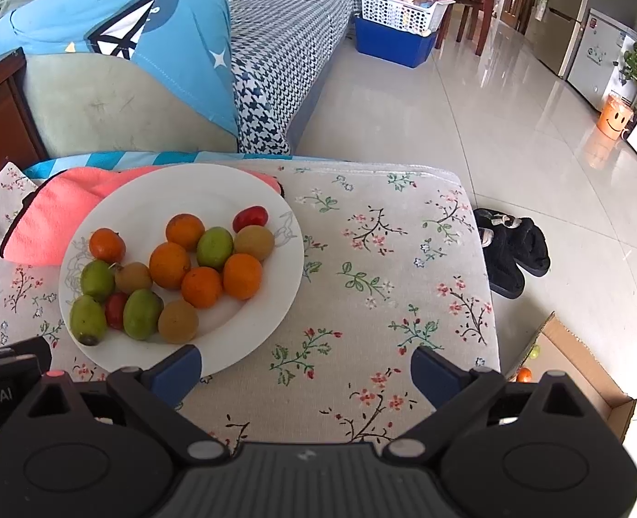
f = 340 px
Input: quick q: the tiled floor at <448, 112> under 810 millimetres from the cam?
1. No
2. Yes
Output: 1
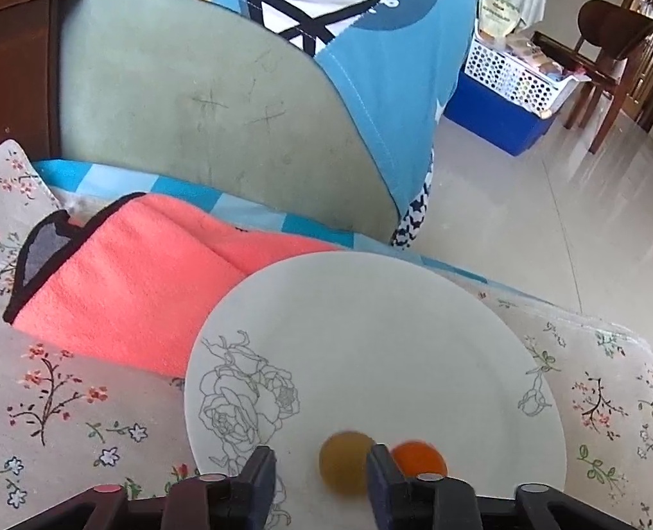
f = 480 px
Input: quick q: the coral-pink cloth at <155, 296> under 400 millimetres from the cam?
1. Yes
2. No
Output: 1
